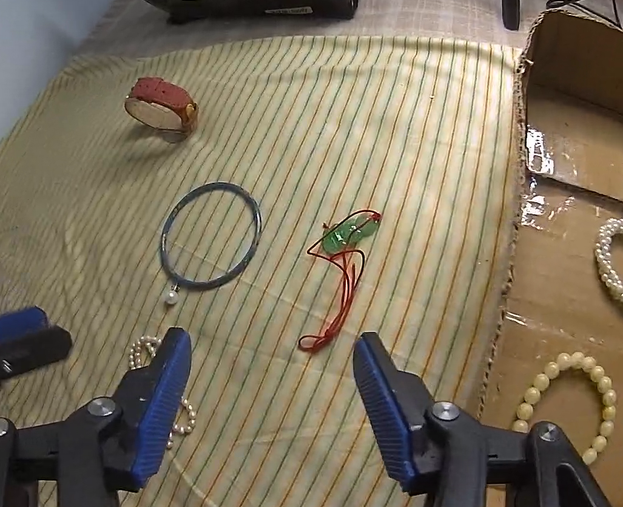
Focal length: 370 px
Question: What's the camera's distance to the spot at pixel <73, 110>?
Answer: About 32.4 centimeters from the camera.

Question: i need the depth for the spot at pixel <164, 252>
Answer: Maybe 22.7 centimeters.

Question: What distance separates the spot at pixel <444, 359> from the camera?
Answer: Maybe 16.8 centimeters.

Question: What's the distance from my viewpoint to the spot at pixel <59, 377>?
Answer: It's about 21.4 centimeters away.

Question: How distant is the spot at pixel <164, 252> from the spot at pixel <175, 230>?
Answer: It comes to 1.7 centimeters.

